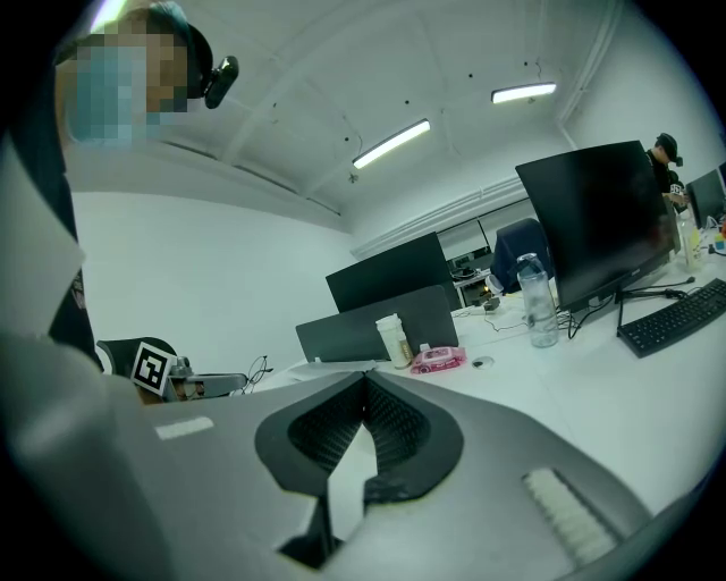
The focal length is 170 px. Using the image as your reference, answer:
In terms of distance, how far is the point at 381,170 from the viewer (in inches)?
116.46

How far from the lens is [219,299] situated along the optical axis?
4.231ft

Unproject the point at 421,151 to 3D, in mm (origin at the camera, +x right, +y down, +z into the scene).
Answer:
(1014, -2508, 2572)

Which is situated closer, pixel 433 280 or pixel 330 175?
pixel 433 280

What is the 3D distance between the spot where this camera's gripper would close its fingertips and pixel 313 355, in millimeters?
886

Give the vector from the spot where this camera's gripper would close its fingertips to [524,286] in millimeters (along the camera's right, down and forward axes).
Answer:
(433, -57, 257)

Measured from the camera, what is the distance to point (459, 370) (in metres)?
0.44

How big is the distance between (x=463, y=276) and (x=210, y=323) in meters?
3.26

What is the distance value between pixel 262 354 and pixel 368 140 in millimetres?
3280

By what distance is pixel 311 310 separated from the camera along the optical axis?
218.0 cm

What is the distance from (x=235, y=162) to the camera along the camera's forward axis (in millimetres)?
1805

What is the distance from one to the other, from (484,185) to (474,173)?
1.145ft

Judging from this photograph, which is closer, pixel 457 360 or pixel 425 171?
pixel 457 360

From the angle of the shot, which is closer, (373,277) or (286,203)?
(373,277)

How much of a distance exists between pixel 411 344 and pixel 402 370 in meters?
0.11

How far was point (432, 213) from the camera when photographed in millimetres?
2773

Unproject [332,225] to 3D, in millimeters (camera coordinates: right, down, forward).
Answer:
(-706, -1333, 3476)

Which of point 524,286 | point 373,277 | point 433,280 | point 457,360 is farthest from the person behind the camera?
point 373,277

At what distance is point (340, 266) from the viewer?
10.223ft

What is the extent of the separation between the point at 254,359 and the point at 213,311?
1.885ft

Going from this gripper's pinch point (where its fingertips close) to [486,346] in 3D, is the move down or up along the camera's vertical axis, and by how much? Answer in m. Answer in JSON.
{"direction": "down", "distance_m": 0.148}

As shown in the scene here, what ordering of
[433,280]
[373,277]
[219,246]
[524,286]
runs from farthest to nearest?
[219,246]
[373,277]
[433,280]
[524,286]

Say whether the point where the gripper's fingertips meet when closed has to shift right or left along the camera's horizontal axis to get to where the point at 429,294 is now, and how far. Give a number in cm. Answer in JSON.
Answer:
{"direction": "right", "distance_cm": 22.9}

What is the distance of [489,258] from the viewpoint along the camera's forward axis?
273.9 centimetres

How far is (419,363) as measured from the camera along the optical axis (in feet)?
1.68

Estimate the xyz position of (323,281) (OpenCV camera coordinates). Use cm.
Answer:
(-65.0, -9.2, 257.8)

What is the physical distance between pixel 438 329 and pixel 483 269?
114.64 inches
